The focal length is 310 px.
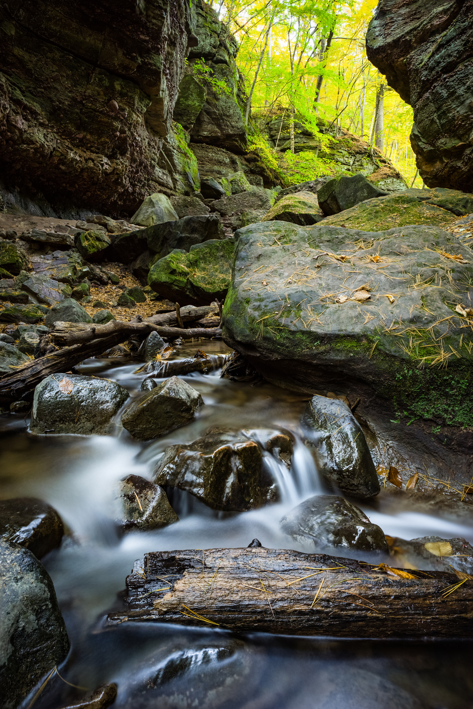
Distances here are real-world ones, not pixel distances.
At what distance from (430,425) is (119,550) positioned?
9.18ft

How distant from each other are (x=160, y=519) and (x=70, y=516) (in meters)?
0.74

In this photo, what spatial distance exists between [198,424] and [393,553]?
2135 millimetres

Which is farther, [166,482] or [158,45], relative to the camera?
[158,45]

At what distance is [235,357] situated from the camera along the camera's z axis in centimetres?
478

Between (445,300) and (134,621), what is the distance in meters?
3.61

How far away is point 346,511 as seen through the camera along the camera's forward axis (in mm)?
2289

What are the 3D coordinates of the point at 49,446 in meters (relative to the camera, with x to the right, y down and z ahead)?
(-1.90, 0.94, 3.15)

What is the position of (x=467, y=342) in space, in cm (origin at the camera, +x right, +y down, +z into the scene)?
(207, -10, 277)

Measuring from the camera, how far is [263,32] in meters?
18.0

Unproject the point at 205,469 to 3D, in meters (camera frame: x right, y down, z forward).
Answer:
(-0.25, 0.93, 2.50)

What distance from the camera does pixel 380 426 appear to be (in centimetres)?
306

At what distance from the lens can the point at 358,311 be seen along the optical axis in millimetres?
3260

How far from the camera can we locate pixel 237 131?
18125 mm

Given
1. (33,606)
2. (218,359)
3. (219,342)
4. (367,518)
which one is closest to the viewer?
(33,606)

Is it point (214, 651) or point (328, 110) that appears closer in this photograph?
point (214, 651)

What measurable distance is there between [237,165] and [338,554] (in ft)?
67.1

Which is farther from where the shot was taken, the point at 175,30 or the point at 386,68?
the point at 175,30

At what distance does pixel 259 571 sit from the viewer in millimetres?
1720

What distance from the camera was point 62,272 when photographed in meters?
8.00

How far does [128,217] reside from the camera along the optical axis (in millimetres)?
12648

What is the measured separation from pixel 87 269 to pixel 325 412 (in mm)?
8153

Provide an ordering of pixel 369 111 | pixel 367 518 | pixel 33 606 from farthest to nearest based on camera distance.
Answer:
1. pixel 369 111
2. pixel 367 518
3. pixel 33 606
